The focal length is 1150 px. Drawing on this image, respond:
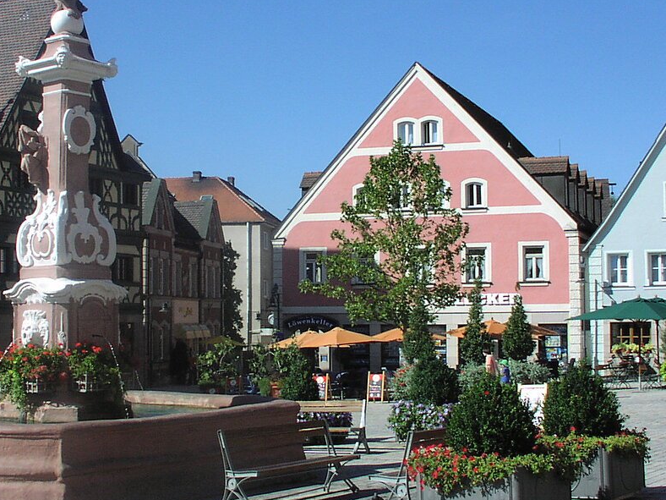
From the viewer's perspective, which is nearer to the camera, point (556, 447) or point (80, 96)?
point (556, 447)

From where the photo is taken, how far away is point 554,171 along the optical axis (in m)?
44.6

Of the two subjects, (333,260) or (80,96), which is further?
(333,260)

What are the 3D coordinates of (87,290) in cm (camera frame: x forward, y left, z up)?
(1519, 327, -54)

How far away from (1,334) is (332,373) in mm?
11518

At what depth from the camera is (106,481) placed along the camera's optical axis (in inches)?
470

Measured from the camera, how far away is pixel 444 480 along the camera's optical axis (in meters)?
10.0

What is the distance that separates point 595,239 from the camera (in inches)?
1669

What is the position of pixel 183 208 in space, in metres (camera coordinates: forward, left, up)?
(59.93, 7.81, 2.17)

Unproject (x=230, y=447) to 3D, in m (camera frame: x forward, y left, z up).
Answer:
(13.36, 1.20, -2.31)

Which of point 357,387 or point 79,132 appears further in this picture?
point 357,387

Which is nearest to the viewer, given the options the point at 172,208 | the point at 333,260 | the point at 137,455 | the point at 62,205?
the point at 137,455

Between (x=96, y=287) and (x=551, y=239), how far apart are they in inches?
1178

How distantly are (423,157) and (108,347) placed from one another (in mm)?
30222

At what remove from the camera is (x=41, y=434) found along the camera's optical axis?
11610mm

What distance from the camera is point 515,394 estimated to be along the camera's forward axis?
1043cm

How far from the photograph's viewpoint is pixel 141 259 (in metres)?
47.2

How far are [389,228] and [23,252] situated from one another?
22031 mm

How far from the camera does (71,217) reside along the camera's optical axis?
50.1ft

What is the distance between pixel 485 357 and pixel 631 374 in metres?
7.65

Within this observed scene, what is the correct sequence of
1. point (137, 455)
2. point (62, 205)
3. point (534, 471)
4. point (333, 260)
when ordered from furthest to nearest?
point (333, 260) > point (62, 205) > point (137, 455) > point (534, 471)

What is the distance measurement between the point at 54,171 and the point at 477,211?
29802 mm

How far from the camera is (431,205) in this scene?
3615cm
